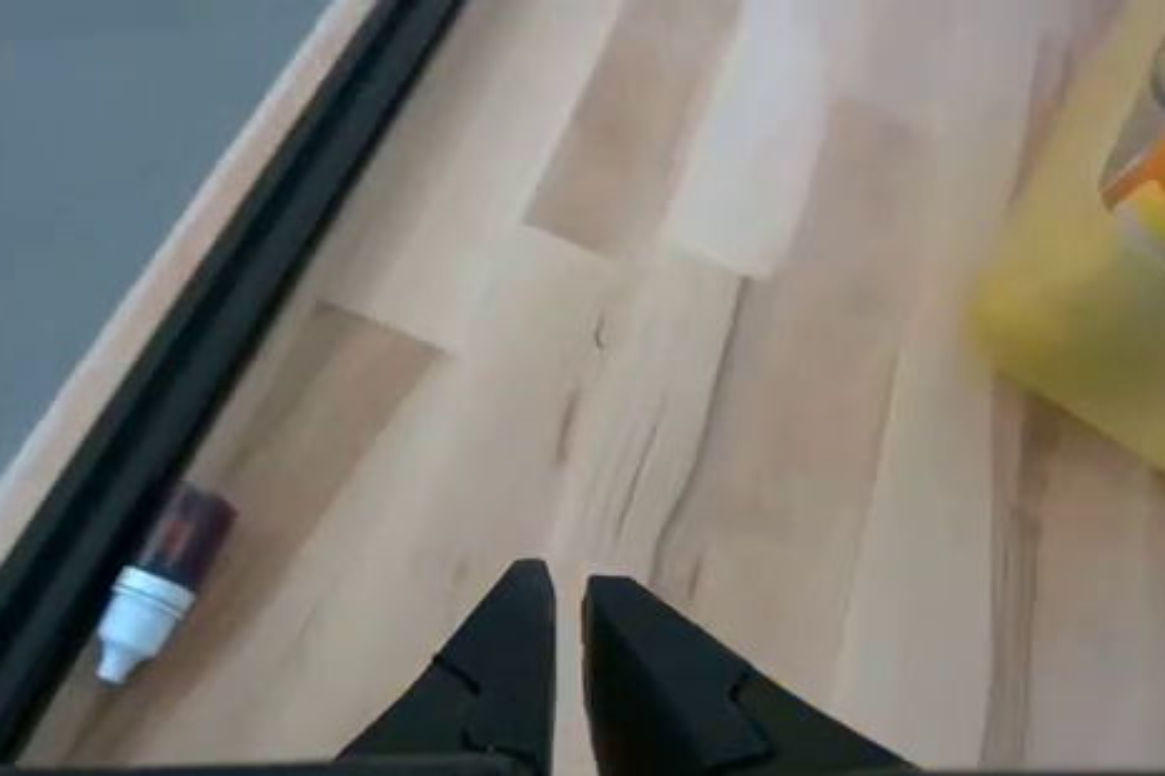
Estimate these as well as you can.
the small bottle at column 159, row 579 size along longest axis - 5 centimeters
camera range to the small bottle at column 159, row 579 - 19 centimeters
